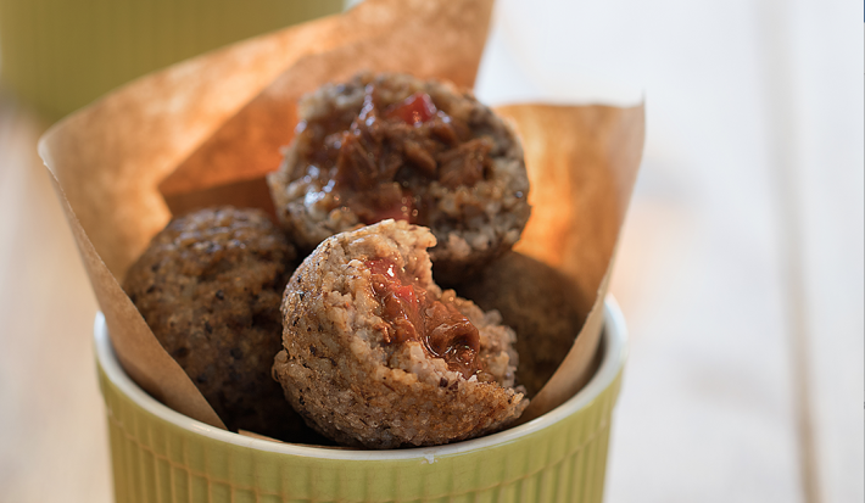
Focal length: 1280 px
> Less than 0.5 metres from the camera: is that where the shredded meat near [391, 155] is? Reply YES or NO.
YES
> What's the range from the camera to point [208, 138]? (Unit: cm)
The depth is 27.0 centimetres.
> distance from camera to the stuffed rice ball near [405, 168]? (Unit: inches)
Somewhere near 9.1 inches.
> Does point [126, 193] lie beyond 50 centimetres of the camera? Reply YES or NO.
NO
